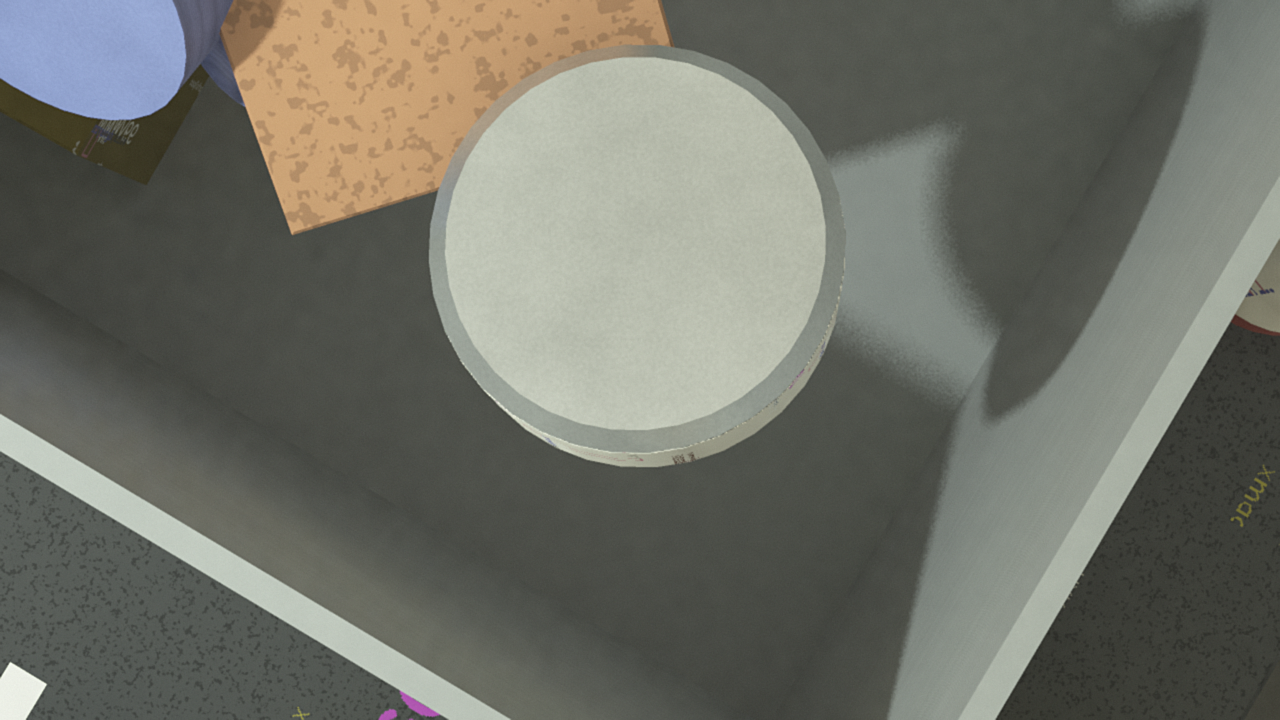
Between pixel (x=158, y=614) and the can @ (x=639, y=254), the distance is 252mm.
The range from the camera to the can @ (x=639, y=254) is 409mm.
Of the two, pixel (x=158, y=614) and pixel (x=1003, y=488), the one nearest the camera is pixel (x=1003, y=488).
